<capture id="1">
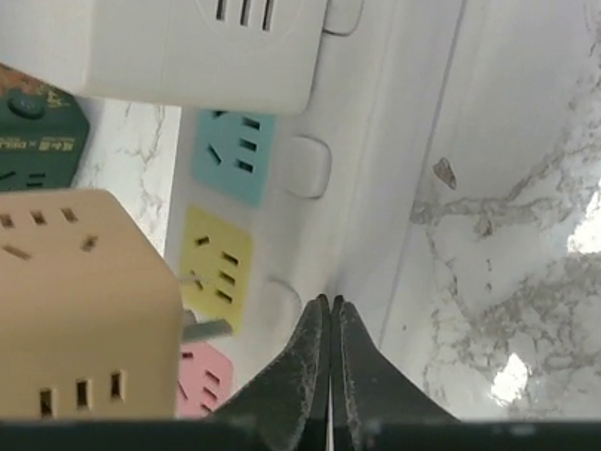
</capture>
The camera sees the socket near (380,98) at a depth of 5 inches.
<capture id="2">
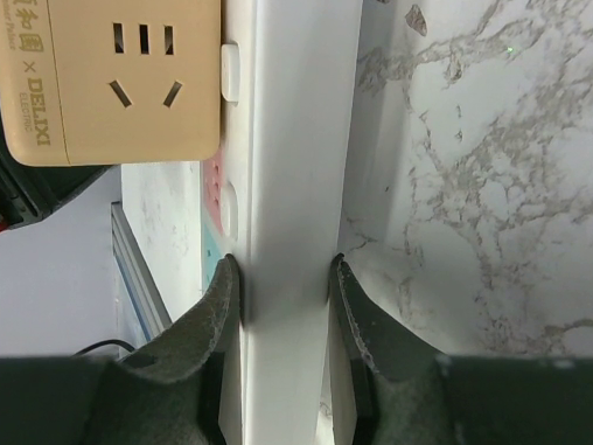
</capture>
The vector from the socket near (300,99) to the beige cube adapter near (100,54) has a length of 2 inches.
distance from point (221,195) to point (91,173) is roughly 5 inches
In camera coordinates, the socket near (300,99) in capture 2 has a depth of 4 inches.
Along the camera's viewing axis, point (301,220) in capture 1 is 6 inches out.
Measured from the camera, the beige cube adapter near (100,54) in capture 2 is 4 inches away.
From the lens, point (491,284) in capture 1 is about 6 inches away.
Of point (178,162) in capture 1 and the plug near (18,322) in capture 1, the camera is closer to the plug near (18,322) in capture 1.
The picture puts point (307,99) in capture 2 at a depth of 4 inches.
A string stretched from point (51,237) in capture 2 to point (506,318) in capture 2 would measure 23 inches.
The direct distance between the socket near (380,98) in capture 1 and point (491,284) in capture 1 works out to 2 inches.
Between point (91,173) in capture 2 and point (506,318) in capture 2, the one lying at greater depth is point (91,173) in capture 2.
